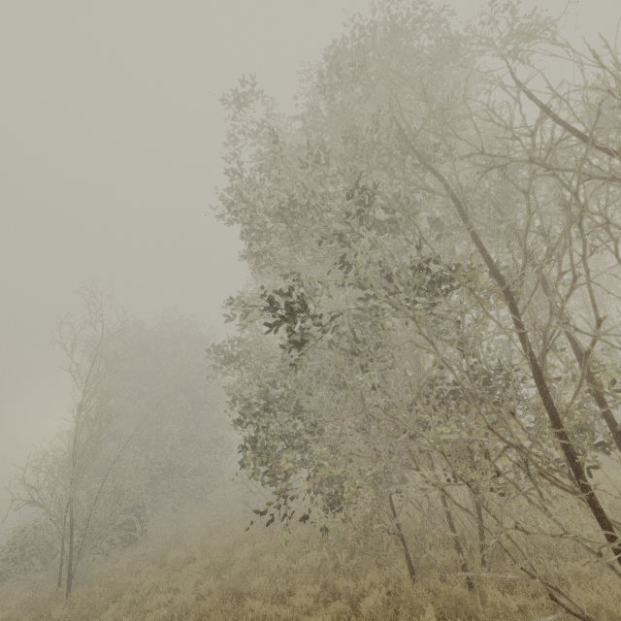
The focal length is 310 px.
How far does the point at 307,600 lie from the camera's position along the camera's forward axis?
6.61 metres

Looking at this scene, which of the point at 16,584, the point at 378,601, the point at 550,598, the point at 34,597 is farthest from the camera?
the point at 16,584

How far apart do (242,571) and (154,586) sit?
262cm

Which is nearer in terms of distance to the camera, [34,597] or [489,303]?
[489,303]

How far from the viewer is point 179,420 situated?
76.5 feet

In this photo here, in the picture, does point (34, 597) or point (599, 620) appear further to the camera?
point (34, 597)

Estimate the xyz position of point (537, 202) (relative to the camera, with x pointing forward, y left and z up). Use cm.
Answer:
(488, -356, 170)

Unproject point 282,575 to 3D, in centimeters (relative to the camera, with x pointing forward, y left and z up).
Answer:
(849, 76, -726)

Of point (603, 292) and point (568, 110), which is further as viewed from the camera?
point (603, 292)

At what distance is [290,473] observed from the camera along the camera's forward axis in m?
7.94

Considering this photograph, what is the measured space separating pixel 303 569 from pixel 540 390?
23.5ft

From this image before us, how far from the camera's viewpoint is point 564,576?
5.32m

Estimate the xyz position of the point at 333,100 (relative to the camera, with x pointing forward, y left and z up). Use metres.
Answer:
(8.04, -0.59, 5.44)

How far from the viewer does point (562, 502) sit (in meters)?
8.73

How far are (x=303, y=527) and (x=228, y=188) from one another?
1199cm

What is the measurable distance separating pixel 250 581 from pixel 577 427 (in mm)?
8610

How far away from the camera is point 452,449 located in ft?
11.1

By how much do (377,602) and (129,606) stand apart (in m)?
7.06

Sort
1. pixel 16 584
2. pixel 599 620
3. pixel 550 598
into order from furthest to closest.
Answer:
pixel 16 584 → pixel 599 620 → pixel 550 598

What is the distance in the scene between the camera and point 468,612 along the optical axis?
5219 millimetres

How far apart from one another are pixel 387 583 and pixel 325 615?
6.04 feet

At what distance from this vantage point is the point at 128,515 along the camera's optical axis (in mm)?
10539

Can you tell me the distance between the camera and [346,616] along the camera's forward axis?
6281 millimetres
